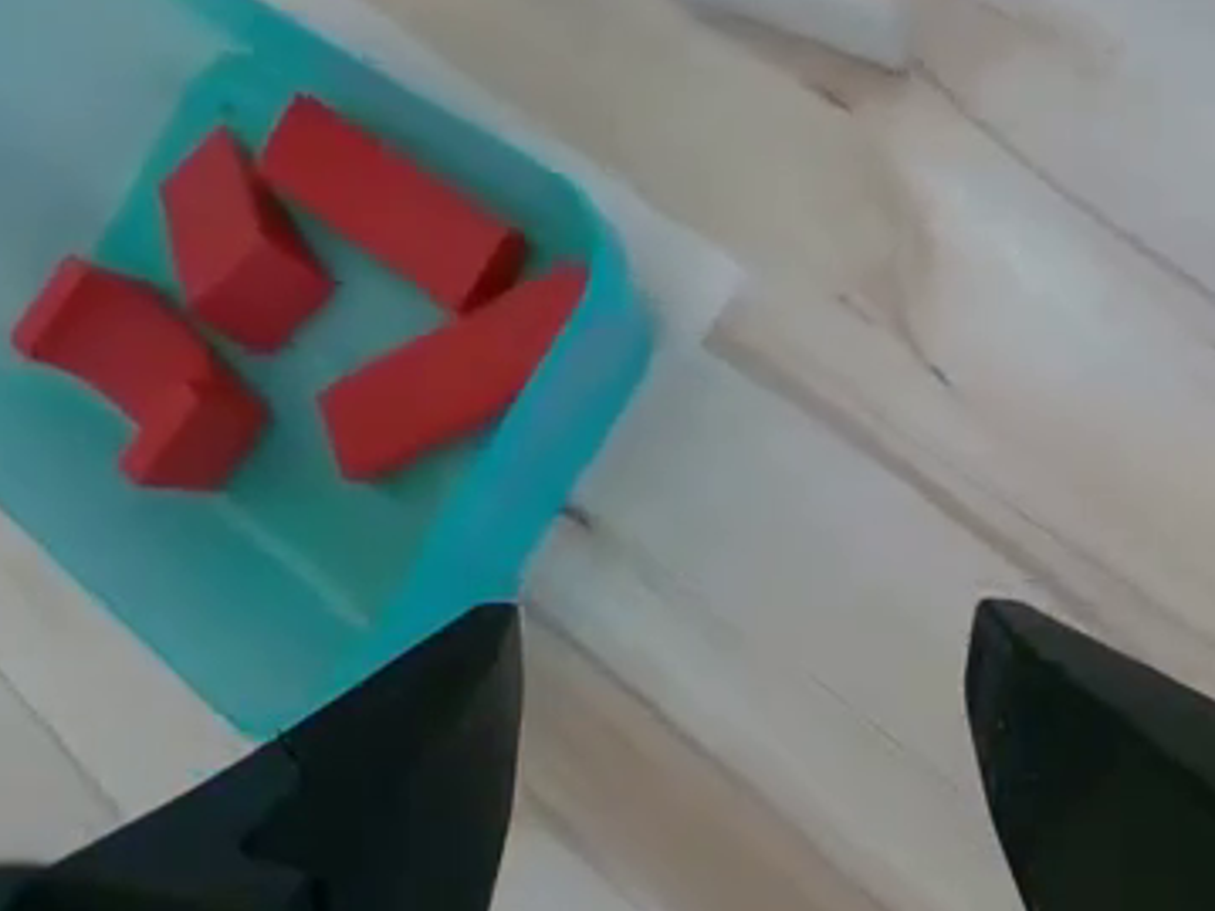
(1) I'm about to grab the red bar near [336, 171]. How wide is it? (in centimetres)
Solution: 2.5 centimetres
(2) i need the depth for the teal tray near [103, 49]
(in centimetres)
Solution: 29.3 centimetres
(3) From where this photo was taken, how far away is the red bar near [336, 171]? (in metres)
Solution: 0.281 metres
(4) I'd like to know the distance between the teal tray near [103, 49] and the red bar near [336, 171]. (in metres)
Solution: 0.077 metres
